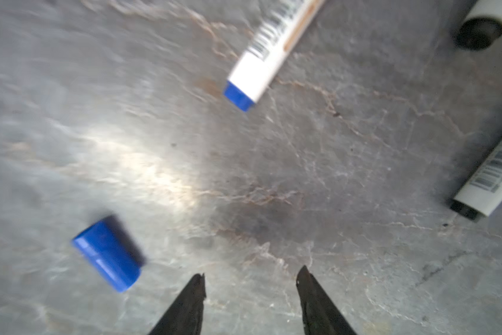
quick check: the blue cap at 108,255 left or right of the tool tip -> Left, I think.
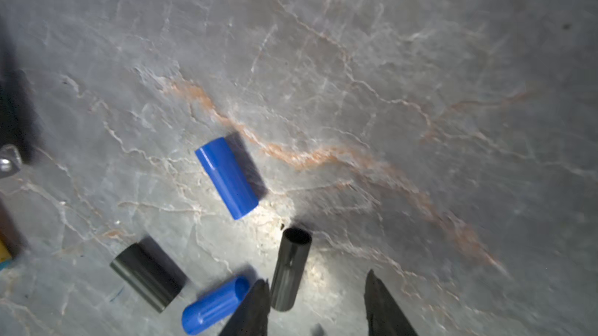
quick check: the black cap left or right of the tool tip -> Left, I think.
